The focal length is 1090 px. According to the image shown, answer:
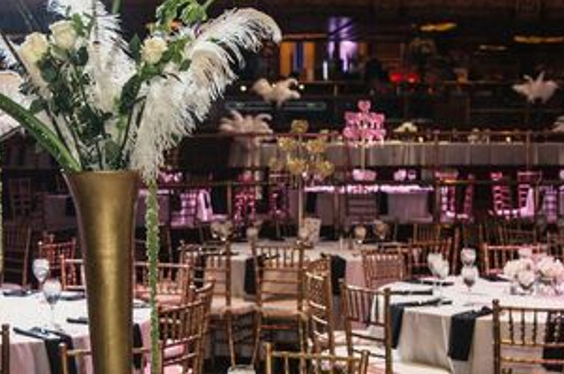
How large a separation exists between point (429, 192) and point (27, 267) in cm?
488

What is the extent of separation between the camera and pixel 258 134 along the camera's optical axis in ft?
40.7

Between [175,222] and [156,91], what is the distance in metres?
9.14

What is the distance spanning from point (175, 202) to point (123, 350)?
9501 millimetres

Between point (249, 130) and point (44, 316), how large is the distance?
23.3 feet

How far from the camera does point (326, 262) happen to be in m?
5.94

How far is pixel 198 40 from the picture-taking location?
261cm

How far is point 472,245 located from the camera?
1219cm

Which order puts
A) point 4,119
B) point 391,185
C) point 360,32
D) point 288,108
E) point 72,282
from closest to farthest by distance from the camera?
point 4,119
point 72,282
point 391,185
point 288,108
point 360,32

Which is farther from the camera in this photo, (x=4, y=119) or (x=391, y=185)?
(x=391, y=185)

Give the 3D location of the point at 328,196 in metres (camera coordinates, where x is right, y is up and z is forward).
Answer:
(0.52, -0.11, 12.40)

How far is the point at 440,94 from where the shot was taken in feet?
56.0

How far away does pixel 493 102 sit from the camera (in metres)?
18.2

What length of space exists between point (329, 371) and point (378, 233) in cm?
463

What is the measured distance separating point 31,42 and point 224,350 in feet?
20.0

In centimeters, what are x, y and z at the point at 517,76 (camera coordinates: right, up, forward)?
(428, 200, 2006)

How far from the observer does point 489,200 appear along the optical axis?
43.8 feet

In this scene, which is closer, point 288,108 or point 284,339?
point 284,339

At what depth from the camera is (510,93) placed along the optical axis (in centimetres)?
1888

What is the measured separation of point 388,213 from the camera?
491 inches

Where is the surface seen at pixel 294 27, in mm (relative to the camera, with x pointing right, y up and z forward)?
(209, 2787, 19299)

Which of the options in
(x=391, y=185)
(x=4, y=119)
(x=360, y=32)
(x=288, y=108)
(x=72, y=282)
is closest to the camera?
(x=4, y=119)
